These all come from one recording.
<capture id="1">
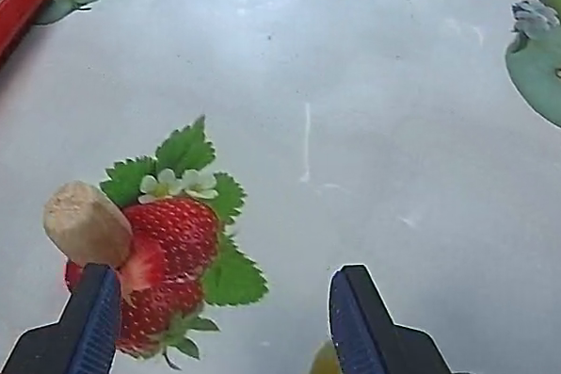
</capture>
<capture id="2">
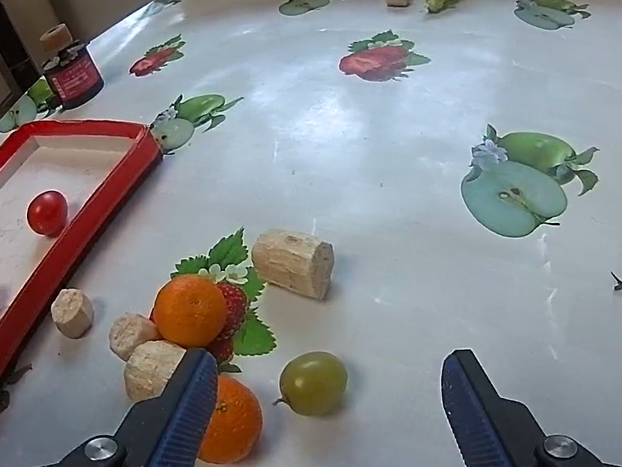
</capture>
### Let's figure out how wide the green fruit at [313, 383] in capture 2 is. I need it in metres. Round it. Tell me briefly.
About 0.03 m.

